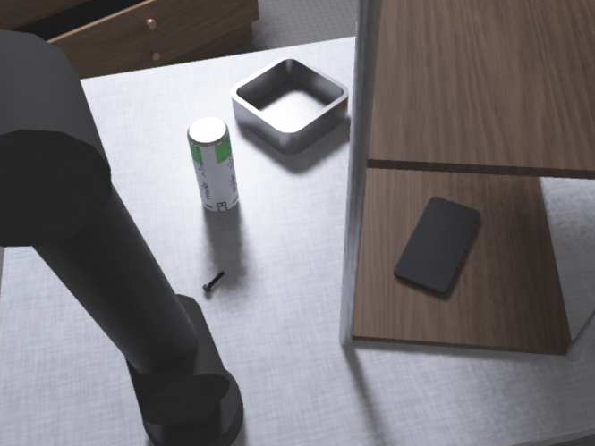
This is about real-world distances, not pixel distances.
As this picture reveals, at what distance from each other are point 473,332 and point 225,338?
0.292 metres

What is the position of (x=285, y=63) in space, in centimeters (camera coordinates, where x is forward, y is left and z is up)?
(100.5, 1.9, 26.0)

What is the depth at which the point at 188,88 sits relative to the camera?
1032mm

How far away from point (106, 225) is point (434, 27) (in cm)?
39.1

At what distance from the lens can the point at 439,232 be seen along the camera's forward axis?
80.5cm

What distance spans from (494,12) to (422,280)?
12.52 inches

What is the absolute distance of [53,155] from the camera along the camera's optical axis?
29.8 cm

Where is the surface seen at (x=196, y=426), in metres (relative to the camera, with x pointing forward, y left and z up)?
(0.624, 0.102, -0.207)

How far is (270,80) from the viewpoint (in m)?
1.004

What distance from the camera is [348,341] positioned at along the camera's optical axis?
2.372ft

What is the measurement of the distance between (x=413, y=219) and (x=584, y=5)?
0.327 m

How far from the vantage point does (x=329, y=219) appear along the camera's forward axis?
848mm

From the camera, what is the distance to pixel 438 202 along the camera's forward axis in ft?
2.747

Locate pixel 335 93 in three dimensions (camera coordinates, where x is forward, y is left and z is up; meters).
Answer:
(0.969, -0.061, 0.204)

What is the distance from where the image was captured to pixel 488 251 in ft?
2.606

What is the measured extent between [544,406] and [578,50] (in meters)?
0.375

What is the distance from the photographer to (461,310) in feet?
2.432
